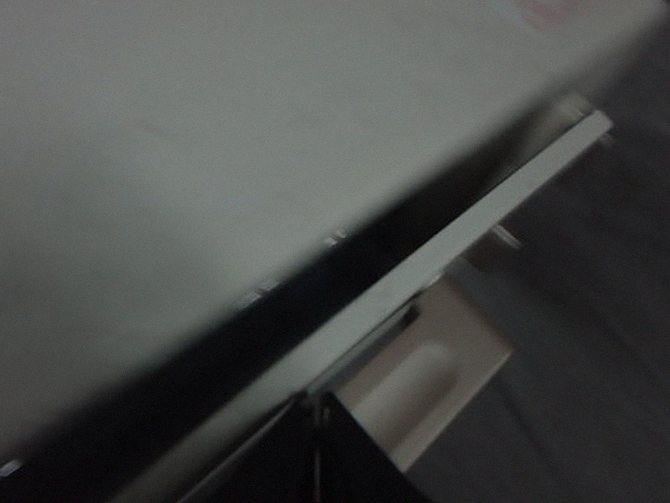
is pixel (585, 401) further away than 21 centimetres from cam yes
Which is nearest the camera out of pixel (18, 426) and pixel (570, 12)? Pixel (18, 426) is nearer the lens.
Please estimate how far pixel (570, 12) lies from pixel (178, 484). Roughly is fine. Estimated: 17 centimetres.
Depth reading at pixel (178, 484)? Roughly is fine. Around 11 centimetres.
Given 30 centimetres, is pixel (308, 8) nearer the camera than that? yes
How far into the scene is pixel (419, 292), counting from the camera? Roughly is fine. Depth: 15 centimetres.
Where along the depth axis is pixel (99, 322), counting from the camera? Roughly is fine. The camera is 11 centimetres from pixel (99, 322).
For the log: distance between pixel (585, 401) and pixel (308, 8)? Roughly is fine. I'd say 28 centimetres.
